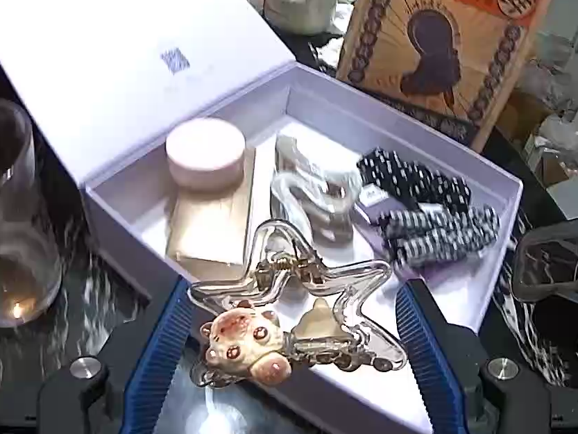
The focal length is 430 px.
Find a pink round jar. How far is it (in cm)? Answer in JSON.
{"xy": [205, 155], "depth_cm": 25.2}
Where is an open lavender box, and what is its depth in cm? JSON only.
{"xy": [459, 162], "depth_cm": 32.4}
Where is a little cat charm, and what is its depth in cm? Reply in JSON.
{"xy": [240, 343], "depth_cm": 9.1}
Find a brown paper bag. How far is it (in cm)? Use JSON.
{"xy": [452, 23], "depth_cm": 31.7}
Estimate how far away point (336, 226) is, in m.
0.288
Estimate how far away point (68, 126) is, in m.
0.230
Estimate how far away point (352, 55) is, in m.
0.351
